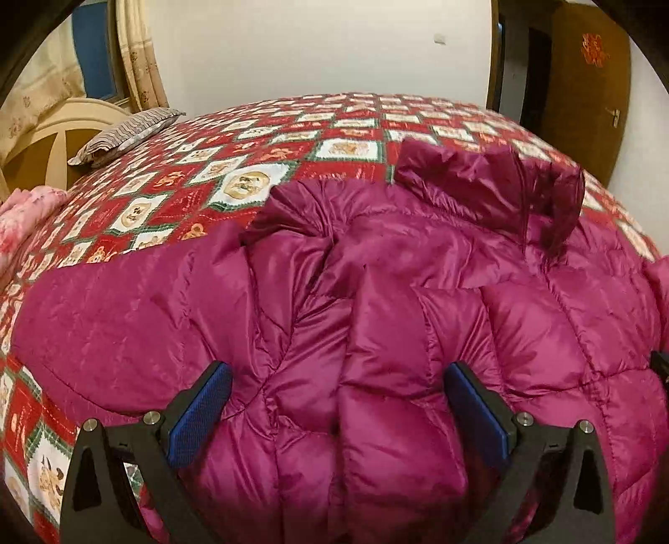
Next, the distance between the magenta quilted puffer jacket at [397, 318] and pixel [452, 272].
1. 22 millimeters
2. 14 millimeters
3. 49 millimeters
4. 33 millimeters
3. 49 millimeters
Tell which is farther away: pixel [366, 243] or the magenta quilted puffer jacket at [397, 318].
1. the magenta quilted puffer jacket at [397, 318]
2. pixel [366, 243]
2. pixel [366, 243]
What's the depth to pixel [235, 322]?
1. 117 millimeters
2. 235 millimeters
1. 117 millimeters
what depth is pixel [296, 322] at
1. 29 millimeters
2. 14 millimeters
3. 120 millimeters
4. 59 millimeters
3. 120 millimeters
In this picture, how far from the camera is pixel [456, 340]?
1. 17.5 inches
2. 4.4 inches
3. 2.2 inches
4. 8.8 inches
2. 4.4 inches
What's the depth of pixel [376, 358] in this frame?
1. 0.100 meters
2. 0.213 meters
1. 0.100 meters
